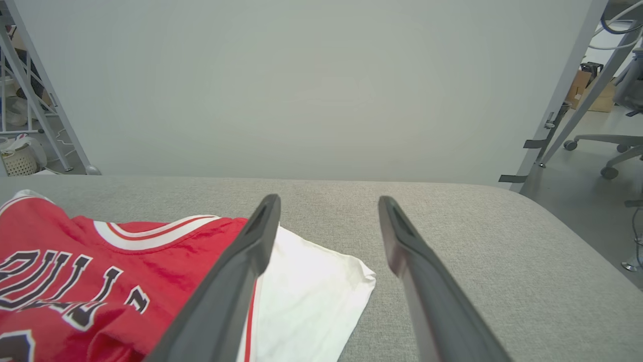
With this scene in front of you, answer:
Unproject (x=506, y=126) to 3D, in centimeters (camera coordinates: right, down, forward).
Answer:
(38.3, -10.7, 49.7)

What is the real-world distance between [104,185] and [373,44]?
0.51 meters

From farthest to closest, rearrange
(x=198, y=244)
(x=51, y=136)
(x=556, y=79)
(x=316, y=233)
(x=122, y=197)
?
(x=51, y=136) > (x=556, y=79) > (x=122, y=197) > (x=316, y=233) > (x=198, y=244)

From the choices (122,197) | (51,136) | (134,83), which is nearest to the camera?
(122,197)

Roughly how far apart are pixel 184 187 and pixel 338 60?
349mm

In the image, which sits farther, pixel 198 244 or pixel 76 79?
pixel 76 79

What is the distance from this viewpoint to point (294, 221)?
302 mm

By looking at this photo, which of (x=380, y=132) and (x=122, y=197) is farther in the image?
(x=380, y=132)

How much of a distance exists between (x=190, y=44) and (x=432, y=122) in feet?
1.67

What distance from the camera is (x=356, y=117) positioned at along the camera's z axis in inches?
20.30

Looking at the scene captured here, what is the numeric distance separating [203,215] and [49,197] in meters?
0.27

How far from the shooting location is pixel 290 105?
520 mm

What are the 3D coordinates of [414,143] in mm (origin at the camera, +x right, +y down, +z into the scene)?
(204, -77, 530)

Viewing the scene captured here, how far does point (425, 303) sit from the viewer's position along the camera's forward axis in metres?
0.07

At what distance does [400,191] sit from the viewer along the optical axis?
1.250 feet

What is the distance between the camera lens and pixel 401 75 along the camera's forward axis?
1.524 ft

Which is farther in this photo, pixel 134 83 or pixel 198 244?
pixel 134 83

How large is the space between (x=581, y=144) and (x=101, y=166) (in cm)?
271.6

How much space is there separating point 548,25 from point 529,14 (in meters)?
0.04

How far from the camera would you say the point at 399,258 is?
0.265 feet

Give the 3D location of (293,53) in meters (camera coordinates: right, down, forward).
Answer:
(-0.049, -0.239, 0.467)

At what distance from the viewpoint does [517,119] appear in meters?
0.49

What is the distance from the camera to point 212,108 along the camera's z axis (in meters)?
0.55
